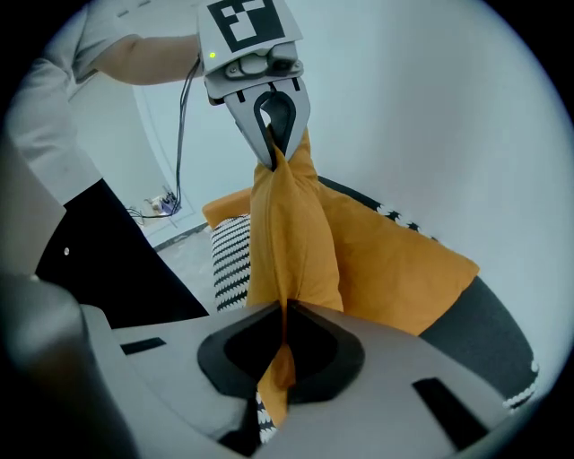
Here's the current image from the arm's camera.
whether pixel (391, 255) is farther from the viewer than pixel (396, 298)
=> Yes
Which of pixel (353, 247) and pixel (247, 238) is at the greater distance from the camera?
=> Pixel (247, 238)
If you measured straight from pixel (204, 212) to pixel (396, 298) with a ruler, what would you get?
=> 1016 mm
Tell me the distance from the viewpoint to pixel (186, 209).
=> 1261 mm
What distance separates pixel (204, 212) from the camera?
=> 816 mm
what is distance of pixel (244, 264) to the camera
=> 614 mm
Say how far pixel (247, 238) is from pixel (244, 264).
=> 178 mm
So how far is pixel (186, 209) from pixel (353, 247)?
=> 1604 mm
